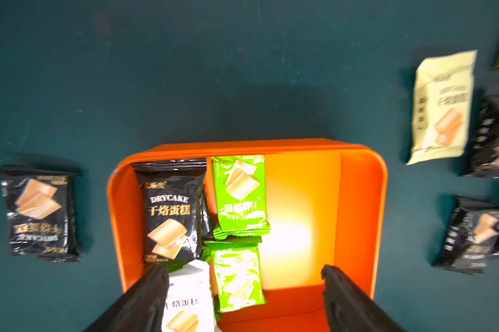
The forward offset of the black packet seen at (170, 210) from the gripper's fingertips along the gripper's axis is 5.7 centimetres.
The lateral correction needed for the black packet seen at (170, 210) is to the left.
